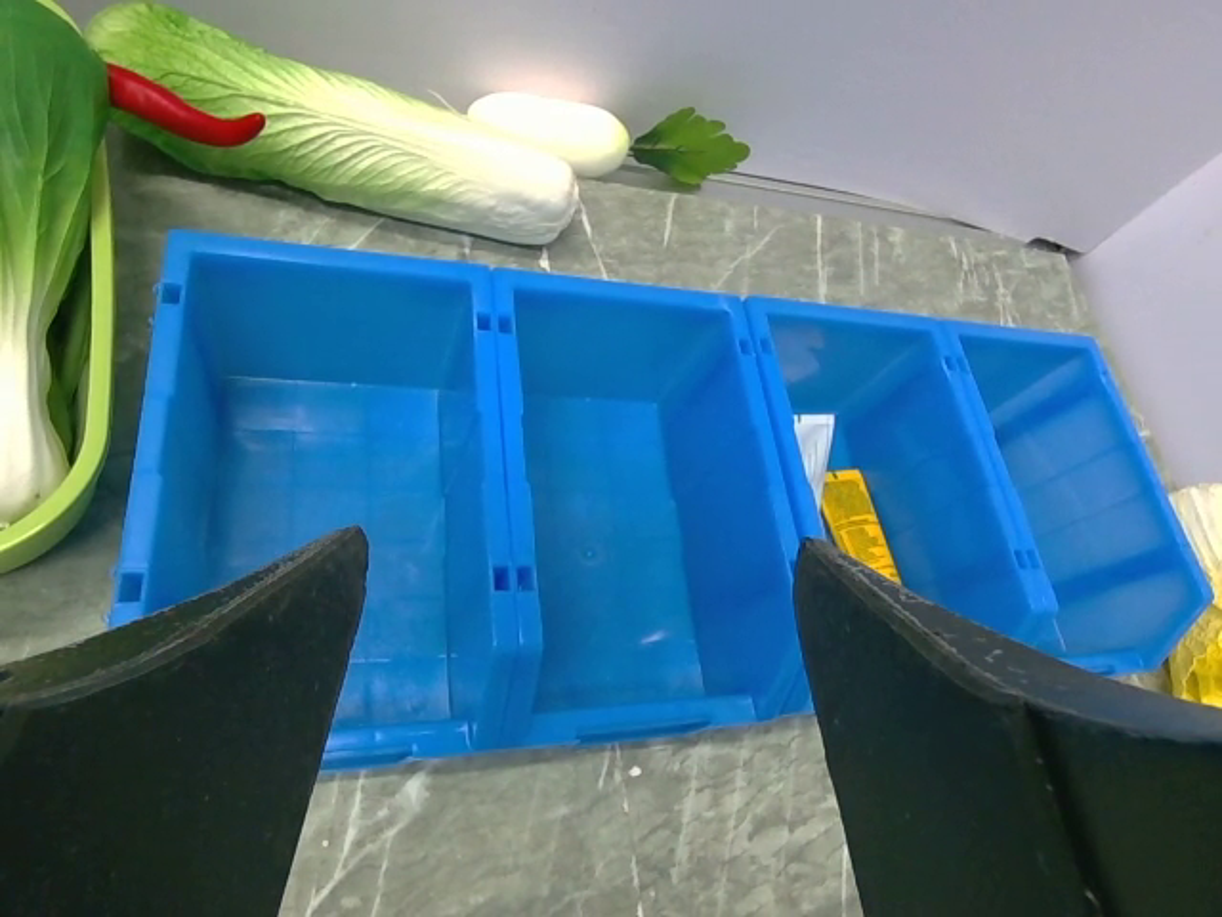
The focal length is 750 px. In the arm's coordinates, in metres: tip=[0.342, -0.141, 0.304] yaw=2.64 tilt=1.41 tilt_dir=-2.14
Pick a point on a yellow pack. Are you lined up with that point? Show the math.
Yellow pack: pixel (850, 516)
Where the gripper would land if lowered straight down: (420, 735)
Error right in the image ≈ 0.282 m
Error up in the image ≈ 0.170 m
Image right, in the arm's axes = (cos(yaw), sin(yaw)) = (cos(2.64), sin(2.64)) = (-0.877, 0.481)
Image up, in the arm's axes = (-sin(yaw), cos(yaw)) = (-0.481, -0.877)
Move = error right × image right + error up × image up = 0.282 × (-0.877, 0.481) + 0.170 × (-0.481, -0.877) = (-0.329, -0.013) m
New position = tip + move = (0.342, -0.141) + (-0.329, -0.013) = (0.013, -0.154) m
Distance to move = √((-0.329)² + (-0.013)²) = 0.329 m
Lined up (within 0.02 m)? 0.329 ≥ 0.02, so no
